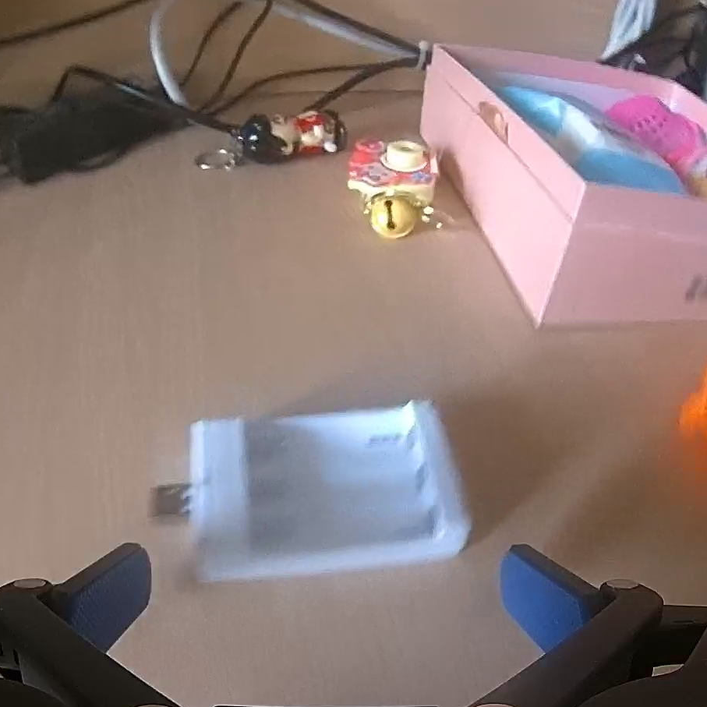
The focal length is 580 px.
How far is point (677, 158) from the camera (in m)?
0.290
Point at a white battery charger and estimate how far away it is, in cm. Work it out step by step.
Pixel: (326, 491)
Edge pixels: (315, 413), (330, 572)
Span in pixels = sqrt((330 - 315)**2 + (572 - 413)**2) = 160 px
True span ~ 5.1 cm
Distance from the camera = focal length * true span / span in pixels = 580 * 5.1 / 160 = 18.5 cm
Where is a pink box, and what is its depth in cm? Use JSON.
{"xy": [618, 249], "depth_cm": 20.5}
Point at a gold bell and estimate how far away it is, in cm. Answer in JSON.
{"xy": [390, 203], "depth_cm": 27.2}
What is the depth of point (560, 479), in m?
0.195
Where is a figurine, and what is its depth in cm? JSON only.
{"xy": [295, 132], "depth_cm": 31.5}
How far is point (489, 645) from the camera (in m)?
0.157
